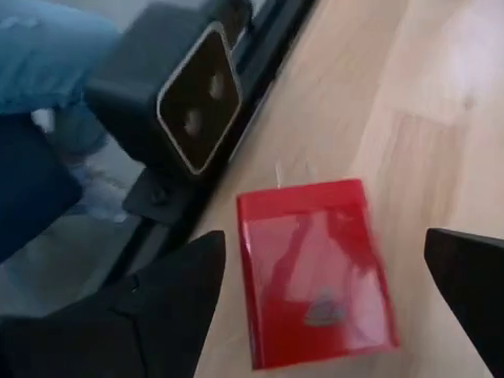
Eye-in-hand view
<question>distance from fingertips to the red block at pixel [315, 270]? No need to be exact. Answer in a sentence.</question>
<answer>The red block at pixel [315, 270] is located 0.01 meters from the end effector's fingertips.</answer>
